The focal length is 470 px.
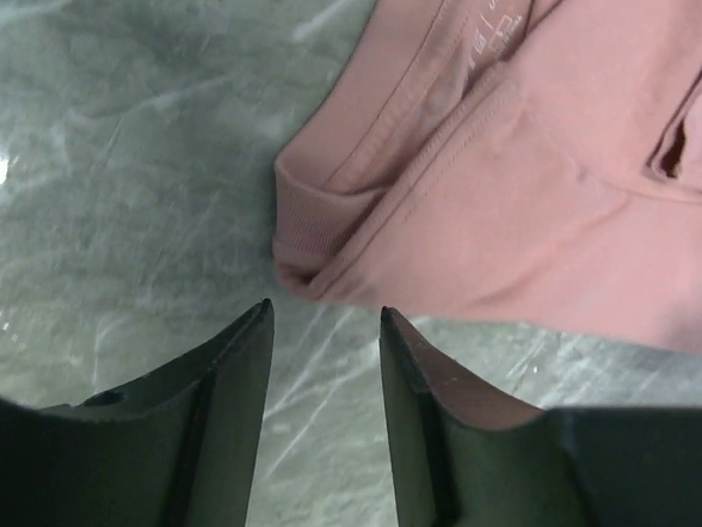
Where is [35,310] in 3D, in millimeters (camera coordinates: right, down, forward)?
(-94, 14, 136)

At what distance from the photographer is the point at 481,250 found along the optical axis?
18.8cm

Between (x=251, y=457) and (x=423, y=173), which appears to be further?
(x=423, y=173)

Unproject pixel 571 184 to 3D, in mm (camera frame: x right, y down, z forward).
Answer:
(92, -33, 195)

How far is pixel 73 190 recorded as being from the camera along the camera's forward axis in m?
0.13

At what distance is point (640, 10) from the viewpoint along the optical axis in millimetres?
169

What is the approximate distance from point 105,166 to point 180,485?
0.10 metres

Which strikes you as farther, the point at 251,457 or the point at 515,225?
the point at 515,225

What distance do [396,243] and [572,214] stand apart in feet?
0.30

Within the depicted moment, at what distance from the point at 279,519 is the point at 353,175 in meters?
0.18

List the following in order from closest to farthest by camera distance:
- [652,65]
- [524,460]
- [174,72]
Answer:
[524,460]
[174,72]
[652,65]

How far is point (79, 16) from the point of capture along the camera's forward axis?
10.9 centimetres

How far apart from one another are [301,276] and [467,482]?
122 millimetres

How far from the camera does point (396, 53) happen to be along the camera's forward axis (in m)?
0.15

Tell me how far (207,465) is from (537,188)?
0.16 metres

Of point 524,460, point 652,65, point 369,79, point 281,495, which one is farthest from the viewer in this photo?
point 281,495

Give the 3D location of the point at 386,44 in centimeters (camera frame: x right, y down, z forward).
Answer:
(1.1, -6.9, 14.5)

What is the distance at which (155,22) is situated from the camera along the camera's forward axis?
4.58 inches

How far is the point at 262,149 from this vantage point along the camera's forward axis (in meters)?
0.14

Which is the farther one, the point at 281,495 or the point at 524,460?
the point at 281,495

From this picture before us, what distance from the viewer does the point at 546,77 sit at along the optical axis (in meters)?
0.16

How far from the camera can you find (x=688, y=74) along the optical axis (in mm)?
187

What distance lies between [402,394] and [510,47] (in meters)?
0.14
